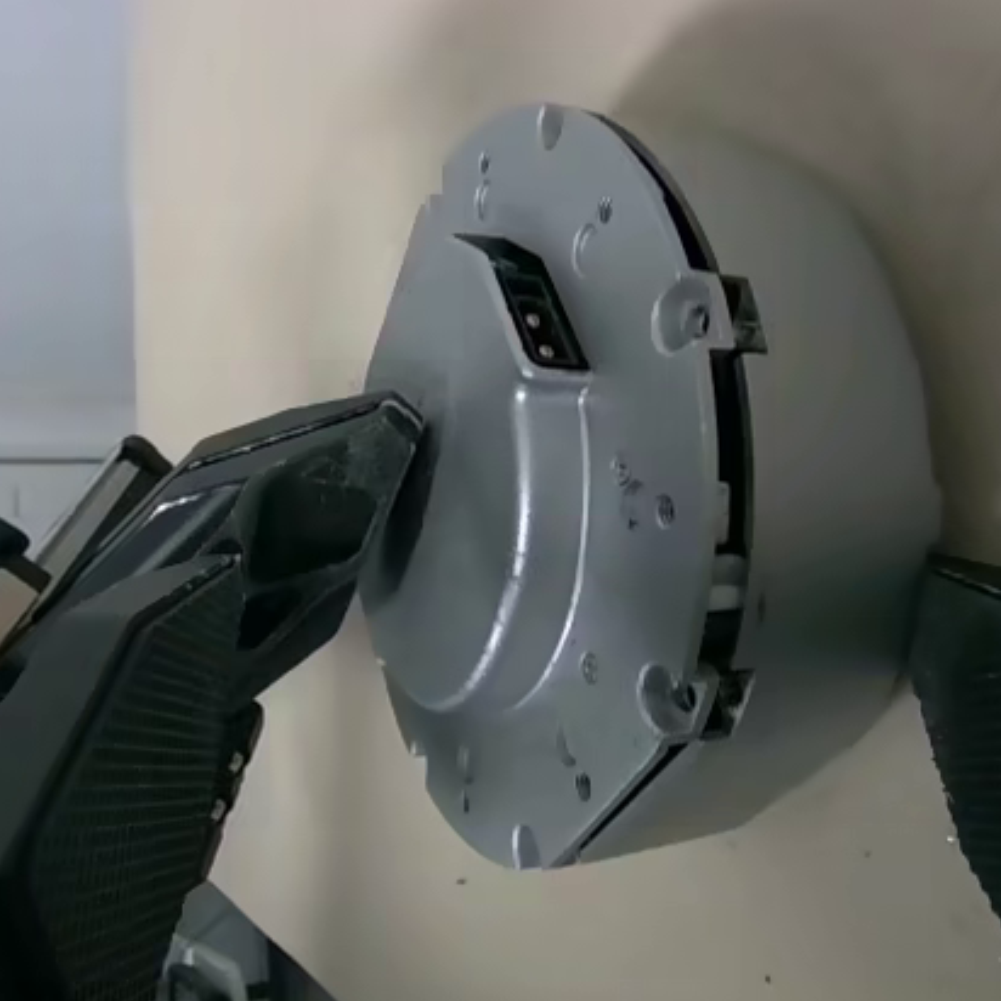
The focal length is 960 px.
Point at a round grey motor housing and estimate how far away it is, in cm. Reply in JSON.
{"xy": [640, 584], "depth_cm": 8.5}
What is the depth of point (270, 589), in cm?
12.5
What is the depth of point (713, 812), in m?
0.09
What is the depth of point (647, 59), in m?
0.14
